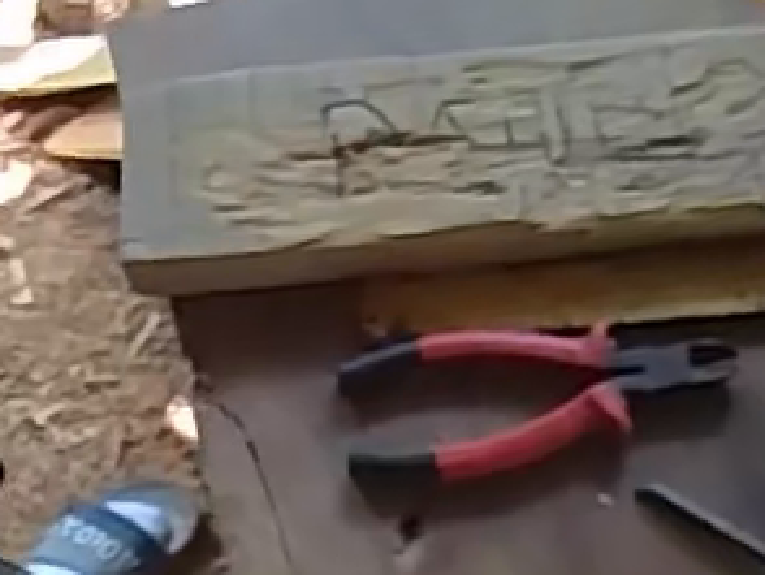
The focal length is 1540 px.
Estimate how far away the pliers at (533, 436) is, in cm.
73.3
